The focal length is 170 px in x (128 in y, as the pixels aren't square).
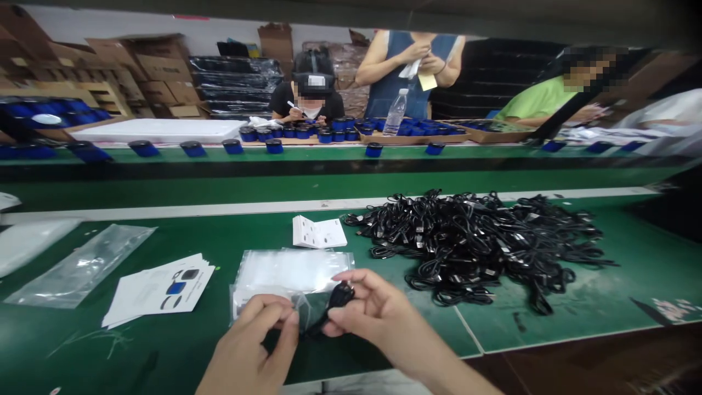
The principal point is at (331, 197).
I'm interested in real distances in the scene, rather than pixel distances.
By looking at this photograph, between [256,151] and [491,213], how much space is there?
74.9 centimetres

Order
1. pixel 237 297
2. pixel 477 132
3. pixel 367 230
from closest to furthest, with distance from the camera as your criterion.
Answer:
pixel 237 297 → pixel 367 230 → pixel 477 132

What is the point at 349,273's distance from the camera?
196 mm

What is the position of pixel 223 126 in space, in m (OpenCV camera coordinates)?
(-0.476, -0.412, 0.754)

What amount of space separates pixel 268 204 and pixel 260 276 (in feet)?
0.635

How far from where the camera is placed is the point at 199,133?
2.236ft

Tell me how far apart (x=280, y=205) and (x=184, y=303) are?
24.9 centimetres

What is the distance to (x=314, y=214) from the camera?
0.391m

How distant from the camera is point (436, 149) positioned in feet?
2.304

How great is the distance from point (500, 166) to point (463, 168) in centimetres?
19.9

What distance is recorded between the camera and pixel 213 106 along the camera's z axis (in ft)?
7.366

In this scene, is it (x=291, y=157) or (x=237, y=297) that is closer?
(x=237, y=297)

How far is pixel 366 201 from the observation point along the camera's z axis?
0.423 m

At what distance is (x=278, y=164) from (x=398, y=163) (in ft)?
2.340

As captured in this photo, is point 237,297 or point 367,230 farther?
point 367,230

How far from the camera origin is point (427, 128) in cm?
78.2

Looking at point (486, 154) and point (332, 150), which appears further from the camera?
point (486, 154)

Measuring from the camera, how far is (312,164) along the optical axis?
3.386 ft

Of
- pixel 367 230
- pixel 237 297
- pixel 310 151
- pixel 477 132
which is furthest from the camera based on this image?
pixel 477 132

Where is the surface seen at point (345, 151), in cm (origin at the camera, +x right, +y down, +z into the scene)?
(5.7, -24.3, 68.7)

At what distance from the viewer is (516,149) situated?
82.1cm

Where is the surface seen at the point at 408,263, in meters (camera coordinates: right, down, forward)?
(0.136, 0.154, 0.303)

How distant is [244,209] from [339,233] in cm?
21.8
